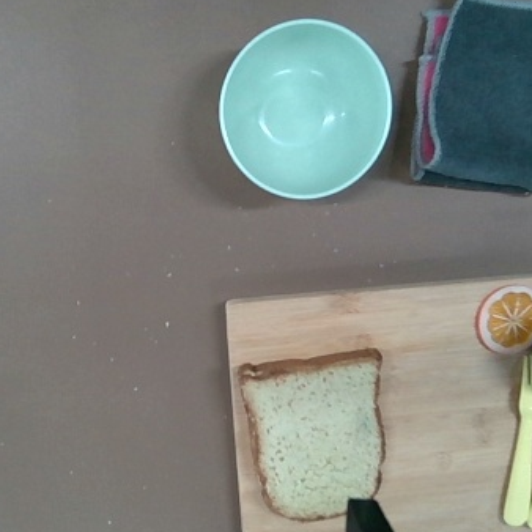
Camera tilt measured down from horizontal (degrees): 77 deg
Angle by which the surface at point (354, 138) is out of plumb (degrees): 36 deg
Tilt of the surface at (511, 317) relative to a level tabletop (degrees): 2 deg
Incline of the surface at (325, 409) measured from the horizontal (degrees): 2 deg
